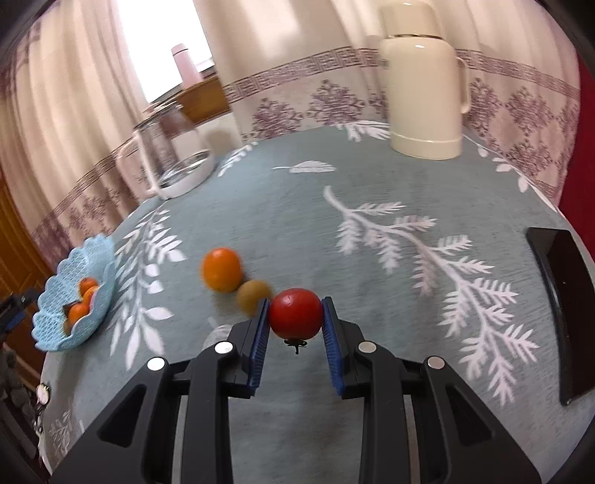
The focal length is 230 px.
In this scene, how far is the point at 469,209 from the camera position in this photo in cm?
18.1

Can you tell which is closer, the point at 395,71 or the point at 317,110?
the point at 395,71

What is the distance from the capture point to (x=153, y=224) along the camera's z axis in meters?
0.36

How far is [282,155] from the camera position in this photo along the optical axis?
395 mm

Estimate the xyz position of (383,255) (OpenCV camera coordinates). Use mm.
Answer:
(71, 8, 174)

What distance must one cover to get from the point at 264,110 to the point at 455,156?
0.44 m

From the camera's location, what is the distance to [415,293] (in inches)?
5.63

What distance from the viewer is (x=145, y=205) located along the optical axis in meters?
0.46

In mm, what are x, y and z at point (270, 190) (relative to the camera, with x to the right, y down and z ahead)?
(-34, -75, 306)

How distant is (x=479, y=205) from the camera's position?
179mm

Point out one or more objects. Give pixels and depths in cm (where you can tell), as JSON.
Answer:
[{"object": "red tomato", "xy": [296, 314], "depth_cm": 10.4}, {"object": "small yellow-green fruit", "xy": [253, 295]}, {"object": "orange", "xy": [221, 269], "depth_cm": 18.4}, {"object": "grey-green leaf-print tablecloth", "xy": [372, 179], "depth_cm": 25.8}]

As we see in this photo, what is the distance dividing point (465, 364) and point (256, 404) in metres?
0.13

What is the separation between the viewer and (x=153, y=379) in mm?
53

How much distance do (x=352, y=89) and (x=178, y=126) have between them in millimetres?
388

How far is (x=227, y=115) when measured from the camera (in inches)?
21.72

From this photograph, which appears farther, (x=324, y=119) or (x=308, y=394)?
(x=324, y=119)

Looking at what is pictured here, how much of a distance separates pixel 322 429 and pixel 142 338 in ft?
0.62
